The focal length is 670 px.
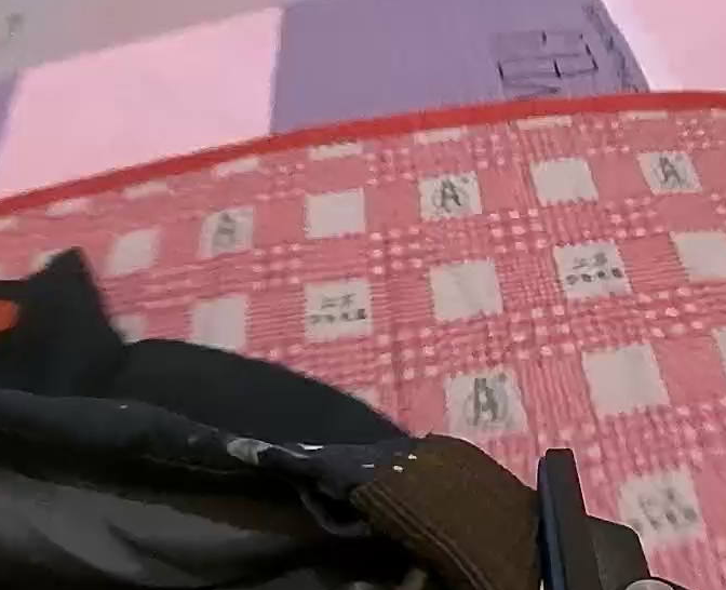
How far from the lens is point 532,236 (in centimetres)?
43.4

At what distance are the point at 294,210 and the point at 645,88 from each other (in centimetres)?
31.2

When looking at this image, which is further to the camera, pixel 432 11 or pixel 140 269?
pixel 432 11

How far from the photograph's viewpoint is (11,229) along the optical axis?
1.815 feet

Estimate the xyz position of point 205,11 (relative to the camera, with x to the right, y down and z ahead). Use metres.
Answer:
(-0.193, -0.318, 0.698)

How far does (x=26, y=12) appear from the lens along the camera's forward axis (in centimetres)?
83.3

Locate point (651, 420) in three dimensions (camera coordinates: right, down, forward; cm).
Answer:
(16.0, 7.2, 34.2)

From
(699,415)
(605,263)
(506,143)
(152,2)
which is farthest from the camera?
(152,2)

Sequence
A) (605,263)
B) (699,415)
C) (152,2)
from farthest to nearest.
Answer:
(152,2), (605,263), (699,415)

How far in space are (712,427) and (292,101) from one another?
43.0cm

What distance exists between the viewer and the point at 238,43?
64.1cm

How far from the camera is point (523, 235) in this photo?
43.5 centimetres

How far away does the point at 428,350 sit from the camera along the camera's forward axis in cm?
39.9

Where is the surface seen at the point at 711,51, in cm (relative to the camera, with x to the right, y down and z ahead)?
(31.9, -23.5, 53.1)

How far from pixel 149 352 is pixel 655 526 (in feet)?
1.031

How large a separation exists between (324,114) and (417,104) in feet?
0.260

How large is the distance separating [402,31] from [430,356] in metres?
0.352

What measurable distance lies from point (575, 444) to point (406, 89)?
0.340m

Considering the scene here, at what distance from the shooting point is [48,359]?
0.394 metres

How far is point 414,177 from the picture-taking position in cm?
48.5

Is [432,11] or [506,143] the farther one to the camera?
[432,11]

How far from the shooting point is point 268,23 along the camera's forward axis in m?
0.654

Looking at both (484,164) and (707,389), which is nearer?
(707,389)
